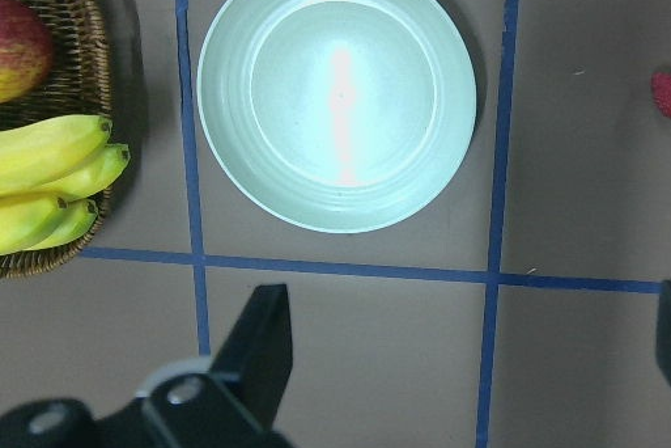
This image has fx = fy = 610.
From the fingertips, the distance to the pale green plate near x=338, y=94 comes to 305 millimeters.
